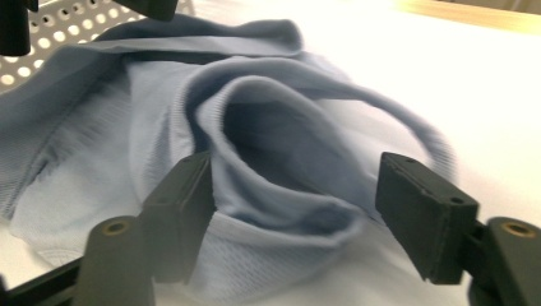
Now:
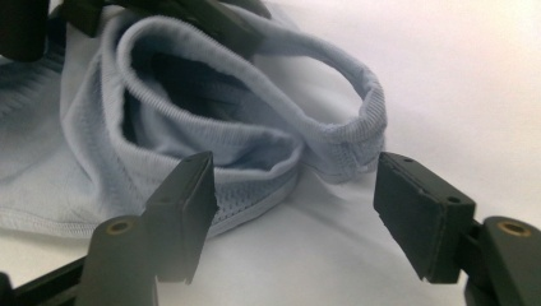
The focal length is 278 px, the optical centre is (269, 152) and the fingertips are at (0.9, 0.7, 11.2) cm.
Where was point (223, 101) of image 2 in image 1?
[275, 151]
